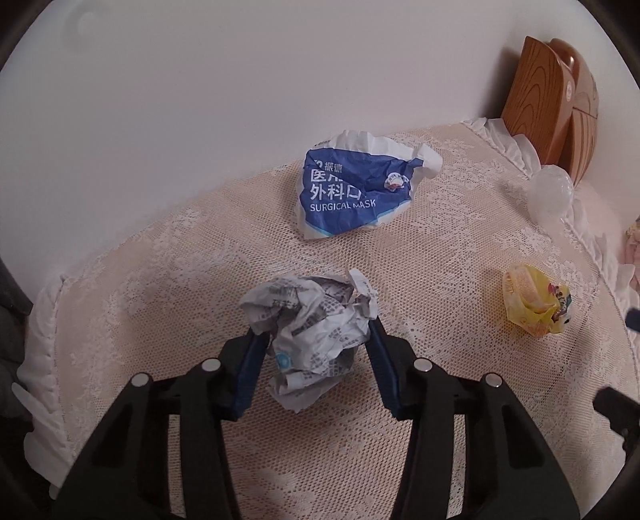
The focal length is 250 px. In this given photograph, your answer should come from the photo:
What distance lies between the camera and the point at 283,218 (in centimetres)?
18.1

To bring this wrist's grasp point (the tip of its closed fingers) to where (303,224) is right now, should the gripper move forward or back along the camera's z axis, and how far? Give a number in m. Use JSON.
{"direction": "forward", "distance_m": 0.026}

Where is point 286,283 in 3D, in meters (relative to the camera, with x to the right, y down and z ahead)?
(-0.012, 0.010, 0.100)

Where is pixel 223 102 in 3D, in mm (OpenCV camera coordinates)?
(-68, -116, 144)

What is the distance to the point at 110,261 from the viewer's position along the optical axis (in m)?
0.17

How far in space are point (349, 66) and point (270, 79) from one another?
0.229 feet

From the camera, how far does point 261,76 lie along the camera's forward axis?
0.14 metres

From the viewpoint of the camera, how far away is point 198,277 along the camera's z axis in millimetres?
157

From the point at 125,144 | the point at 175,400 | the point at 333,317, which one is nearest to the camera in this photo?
the point at 175,400

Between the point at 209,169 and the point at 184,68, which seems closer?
the point at 184,68

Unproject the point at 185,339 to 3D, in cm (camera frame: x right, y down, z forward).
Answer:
(-8.3, 5.0, 13.5)

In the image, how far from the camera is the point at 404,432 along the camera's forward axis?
0.10 m

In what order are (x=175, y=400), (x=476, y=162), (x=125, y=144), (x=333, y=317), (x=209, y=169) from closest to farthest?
1. (x=175, y=400)
2. (x=333, y=317)
3. (x=125, y=144)
4. (x=209, y=169)
5. (x=476, y=162)

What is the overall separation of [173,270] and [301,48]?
0.19m

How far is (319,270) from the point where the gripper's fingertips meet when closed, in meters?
0.04

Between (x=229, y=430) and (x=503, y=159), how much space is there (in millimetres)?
390

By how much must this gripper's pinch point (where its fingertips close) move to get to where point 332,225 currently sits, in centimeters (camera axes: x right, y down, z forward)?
(1.0, -5.6, 1.5)

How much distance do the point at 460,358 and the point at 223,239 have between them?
0.18 m

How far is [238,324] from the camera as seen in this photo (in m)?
0.14

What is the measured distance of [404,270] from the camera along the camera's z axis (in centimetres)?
15.7

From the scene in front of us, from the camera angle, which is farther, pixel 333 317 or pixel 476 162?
pixel 476 162

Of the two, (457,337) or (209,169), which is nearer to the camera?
(457,337)

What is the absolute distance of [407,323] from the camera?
136 mm

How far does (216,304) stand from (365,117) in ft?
0.70

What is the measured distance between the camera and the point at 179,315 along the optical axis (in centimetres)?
14.3

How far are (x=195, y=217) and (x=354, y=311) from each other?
6.04 inches

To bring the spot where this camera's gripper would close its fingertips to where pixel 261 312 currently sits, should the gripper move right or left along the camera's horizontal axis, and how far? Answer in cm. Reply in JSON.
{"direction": "left", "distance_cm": 2.2}
